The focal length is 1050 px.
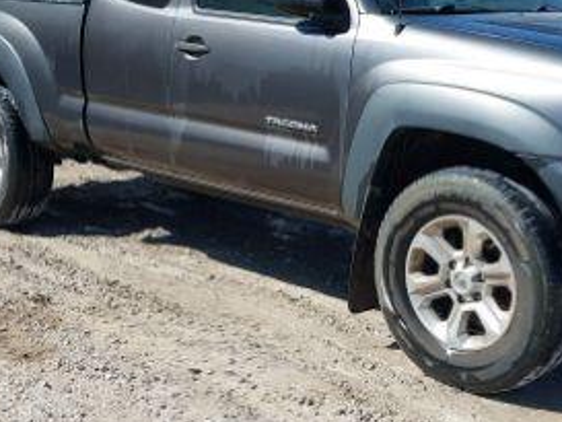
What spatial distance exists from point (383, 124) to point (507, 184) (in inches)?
22.8

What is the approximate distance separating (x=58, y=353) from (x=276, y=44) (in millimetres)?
1583

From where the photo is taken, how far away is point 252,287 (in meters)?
5.31

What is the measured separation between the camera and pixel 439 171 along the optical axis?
4022 millimetres

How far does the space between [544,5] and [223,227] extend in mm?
2521

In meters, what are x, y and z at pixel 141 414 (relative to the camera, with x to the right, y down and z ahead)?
(-0.49, 0.72, 3.77)

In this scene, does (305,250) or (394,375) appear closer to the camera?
(394,375)

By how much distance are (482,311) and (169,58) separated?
206cm

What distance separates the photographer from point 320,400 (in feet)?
12.9

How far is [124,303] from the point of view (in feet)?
16.4

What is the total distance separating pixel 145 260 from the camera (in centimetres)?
578

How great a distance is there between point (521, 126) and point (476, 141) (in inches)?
12.5

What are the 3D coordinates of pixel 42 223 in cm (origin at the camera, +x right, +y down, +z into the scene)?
(-145, 7, 655)

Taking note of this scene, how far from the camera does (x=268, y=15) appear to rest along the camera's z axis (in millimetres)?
4659

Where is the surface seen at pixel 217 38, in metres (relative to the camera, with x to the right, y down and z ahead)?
(-0.29, -0.79, 4.82)

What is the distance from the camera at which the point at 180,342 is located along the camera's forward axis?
4479 millimetres

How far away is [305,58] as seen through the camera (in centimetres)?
443

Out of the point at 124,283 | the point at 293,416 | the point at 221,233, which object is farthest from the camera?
the point at 221,233

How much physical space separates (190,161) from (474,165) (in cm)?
152

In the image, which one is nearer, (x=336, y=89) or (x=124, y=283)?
(x=336, y=89)

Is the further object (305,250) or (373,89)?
(305,250)

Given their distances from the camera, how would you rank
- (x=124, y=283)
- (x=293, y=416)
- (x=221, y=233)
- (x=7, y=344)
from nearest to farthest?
(x=293, y=416), (x=7, y=344), (x=124, y=283), (x=221, y=233)

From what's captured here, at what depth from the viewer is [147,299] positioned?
16.7 ft
